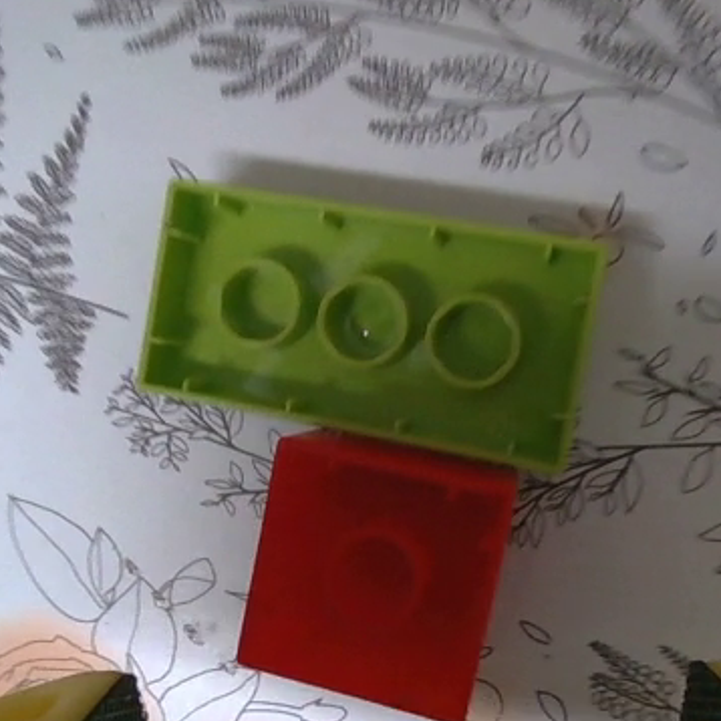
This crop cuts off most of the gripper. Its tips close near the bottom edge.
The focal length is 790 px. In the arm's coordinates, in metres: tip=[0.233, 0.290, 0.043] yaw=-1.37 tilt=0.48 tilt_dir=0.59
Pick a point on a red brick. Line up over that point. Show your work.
Red brick: at (379, 577)
Where the gripper would land: (428, 675)
Offset right in the picture: about -0.005 m
Offset up in the picture: about 0.013 m
Picture right, in the arm's axes = (cos(yaw), sin(yaw)) = (cos(-1.37), sin(-1.37)) = (0.199, -0.980)
Picture up, in the arm's axes = (-sin(yaw), cos(yaw)) = (0.980, 0.199)
Move = offset right * picture right + offset up * picture up = -0.005 * (0.199, -0.980) + 0.013 * (0.980, 0.199) = (0.012, 0.007) m
New position = tip + move = (0.233, 0.290) + (0.012, 0.007) = (0.245, 0.297) m
Length of the move = sqrt(0.012^2 + 0.007^2) = 0.014 m
Lined up already (within 0.02 m)? 0.014 < 0.02, so yes
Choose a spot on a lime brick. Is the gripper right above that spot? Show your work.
Lime brick: at (369, 345)
Where the gripper would land: (428, 675)
Offset right in the picture: about -0.010 m
Offset up in the picture: about 0.045 m
Picture right, in the arm's axes = (cos(yaw), sin(yaw)) = (cos(-1.37), sin(-1.37)) = (0.199, -0.980)
Picture up, in the arm's axes = (-sin(yaw), cos(yaw)) = (0.980, 0.199)
Move = offset right * picture right + offset up * picture up = -0.010 * (0.199, -0.980) + 0.045 * (0.980, 0.199) = (0.042, 0.019) m
New position = tip + move = (0.233, 0.290) + (0.042, 0.019) = (0.275, 0.309) m
Length of the move = sqrt(0.042^2 + 0.019^2) = 0.046 m
Lined up (within 0.02 m)? 0.046 >= 0.02, so no
